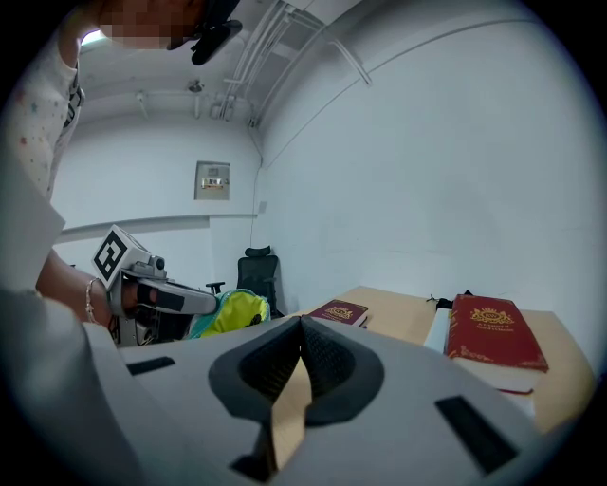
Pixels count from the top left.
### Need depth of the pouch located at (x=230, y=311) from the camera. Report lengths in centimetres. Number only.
18.0

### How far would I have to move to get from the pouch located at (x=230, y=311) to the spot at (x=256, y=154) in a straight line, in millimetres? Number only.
2272

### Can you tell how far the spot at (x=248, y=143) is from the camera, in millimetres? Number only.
1768

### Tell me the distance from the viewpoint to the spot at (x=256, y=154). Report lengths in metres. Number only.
1.843

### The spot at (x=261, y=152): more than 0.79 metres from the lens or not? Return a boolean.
True

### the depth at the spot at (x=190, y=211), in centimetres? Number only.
143.7

